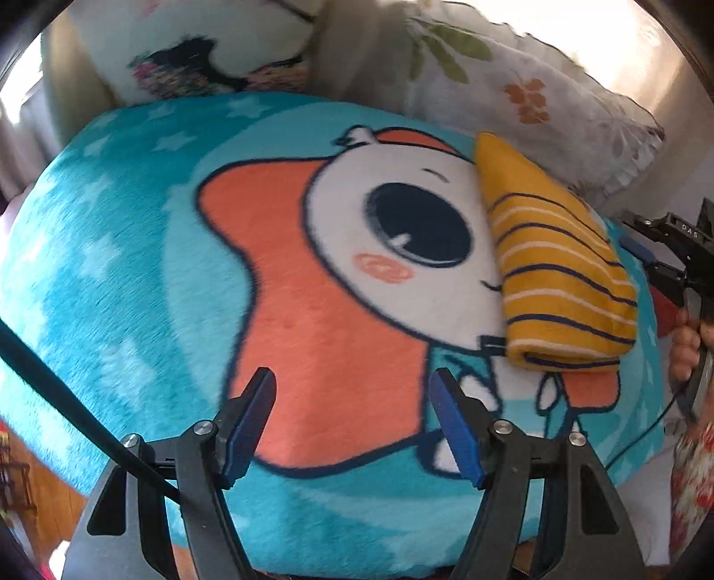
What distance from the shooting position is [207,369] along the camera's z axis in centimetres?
15.4

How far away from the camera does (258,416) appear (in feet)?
0.290

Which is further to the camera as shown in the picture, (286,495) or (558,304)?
(558,304)

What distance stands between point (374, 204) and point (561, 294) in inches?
7.04

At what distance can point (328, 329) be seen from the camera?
0.181m

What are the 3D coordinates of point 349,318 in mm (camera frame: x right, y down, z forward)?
(-4, 14, 187)

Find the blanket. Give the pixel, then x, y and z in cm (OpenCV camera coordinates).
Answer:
(134, 277), at (-17.4, -1.7, 16.5)

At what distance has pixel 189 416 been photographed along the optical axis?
138 mm

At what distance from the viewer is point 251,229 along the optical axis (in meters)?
0.201

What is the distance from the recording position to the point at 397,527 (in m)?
0.132

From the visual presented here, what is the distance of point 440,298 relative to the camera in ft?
0.684

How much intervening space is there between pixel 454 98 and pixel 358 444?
40.8 centimetres

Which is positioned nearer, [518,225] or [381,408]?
[381,408]

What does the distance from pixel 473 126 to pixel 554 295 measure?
11.17 inches

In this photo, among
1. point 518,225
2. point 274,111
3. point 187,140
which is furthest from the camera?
point 274,111

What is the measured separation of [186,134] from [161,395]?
287 mm

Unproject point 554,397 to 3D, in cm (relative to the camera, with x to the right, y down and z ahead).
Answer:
(18.5, 9.1, 19.2)

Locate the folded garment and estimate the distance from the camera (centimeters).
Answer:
[558, 268], 18.0 centimeters

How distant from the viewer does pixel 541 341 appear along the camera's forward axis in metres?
0.166
